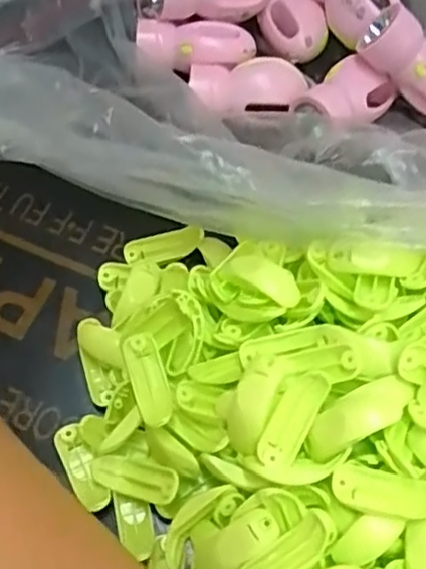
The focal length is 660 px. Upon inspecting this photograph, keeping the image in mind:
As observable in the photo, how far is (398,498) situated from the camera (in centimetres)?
25.1

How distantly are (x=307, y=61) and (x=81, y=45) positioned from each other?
5.17 inches

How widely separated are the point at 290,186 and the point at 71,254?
0.404 ft

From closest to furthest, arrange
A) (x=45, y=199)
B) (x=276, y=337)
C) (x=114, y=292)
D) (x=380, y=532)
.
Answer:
(x=380, y=532) < (x=276, y=337) < (x=114, y=292) < (x=45, y=199)

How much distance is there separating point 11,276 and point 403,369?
19.9 cm

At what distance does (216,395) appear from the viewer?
0.284 meters

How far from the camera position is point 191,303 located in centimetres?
29.4

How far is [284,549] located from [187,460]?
0.174ft

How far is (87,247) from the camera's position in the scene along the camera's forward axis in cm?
35.1

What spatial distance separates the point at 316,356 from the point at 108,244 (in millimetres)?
135

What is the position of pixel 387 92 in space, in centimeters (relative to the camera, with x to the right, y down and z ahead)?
(9.5, -10.4, 37.0)

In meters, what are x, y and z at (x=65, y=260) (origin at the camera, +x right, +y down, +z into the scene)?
(-0.077, -0.012, 0.346)

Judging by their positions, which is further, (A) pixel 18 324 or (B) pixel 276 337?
(A) pixel 18 324

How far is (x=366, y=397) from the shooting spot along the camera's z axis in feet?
0.851

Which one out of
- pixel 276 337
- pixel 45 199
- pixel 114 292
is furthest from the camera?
pixel 45 199

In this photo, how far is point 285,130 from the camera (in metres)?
0.373

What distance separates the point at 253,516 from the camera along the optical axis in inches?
10.31

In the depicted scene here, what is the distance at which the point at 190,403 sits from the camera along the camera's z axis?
0.920 ft

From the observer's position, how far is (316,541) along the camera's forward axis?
0.250m

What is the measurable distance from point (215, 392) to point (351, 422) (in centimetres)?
6.0

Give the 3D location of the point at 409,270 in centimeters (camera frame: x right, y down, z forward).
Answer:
(8.4, -0.6, 29.0)

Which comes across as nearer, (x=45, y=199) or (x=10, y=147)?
(x=10, y=147)

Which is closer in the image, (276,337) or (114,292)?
(276,337)
